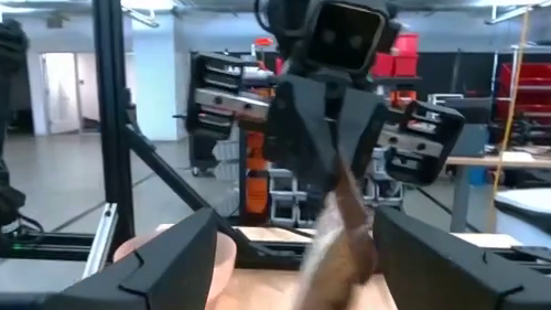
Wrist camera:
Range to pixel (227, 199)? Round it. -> about 9 feet
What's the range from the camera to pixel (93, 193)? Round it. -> about 11 feet
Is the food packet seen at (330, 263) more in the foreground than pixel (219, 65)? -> yep
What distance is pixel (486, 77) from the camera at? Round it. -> about 15 feet
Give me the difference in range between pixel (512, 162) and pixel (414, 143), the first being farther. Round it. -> about 6 feet
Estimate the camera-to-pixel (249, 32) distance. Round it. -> about 17 feet
